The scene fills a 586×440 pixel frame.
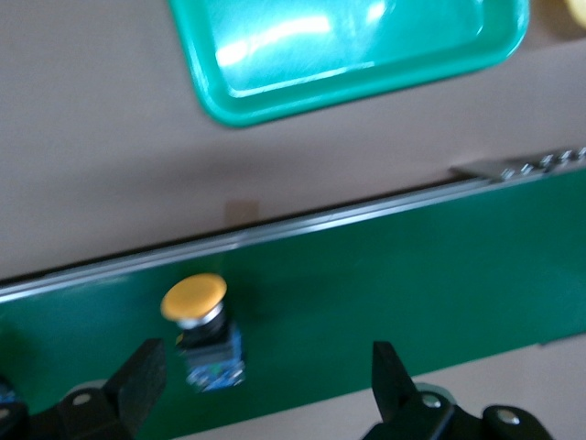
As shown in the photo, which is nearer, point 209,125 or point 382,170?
point 209,125

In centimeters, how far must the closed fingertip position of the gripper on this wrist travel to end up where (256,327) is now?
10.0

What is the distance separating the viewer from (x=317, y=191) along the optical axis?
1.014 ft

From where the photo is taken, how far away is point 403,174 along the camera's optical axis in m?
0.314

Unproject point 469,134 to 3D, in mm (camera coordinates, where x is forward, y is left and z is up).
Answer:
(310, -153, 77)

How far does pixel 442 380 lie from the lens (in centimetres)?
39.4

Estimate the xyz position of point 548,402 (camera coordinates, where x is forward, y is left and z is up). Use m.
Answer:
(0.425, -0.307, -0.219)

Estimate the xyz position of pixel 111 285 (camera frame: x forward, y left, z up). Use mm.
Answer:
(239, 125, -43)

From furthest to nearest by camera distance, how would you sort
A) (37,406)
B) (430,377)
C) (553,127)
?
(430,377) > (553,127) > (37,406)

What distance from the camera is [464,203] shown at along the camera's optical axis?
0.253 metres

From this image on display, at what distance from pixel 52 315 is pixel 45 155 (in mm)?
124

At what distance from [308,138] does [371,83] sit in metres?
0.065

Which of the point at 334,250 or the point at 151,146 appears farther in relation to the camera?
the point at 151,146

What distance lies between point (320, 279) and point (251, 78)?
0.531ft

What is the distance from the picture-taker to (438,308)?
0.908 feet

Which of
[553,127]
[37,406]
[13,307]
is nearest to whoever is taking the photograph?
[13,307]

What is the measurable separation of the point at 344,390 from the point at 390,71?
0.844 feet

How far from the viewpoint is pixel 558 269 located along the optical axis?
284 millimetres

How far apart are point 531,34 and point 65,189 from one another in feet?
1.316

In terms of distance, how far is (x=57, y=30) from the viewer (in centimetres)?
25.0

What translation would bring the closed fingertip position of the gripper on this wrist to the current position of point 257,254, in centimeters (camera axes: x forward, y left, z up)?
(8.0, 1.5, 3.7)

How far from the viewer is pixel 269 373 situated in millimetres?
274

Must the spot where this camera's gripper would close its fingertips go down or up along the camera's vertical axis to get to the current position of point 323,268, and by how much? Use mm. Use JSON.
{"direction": "up", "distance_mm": 26}

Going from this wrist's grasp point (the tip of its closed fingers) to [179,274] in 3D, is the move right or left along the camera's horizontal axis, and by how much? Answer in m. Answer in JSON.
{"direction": "left", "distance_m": 0.068}

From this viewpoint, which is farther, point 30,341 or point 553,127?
point 553,127

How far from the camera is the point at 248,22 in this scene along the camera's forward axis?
26.2 cm

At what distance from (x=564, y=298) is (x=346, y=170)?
0.693 feet
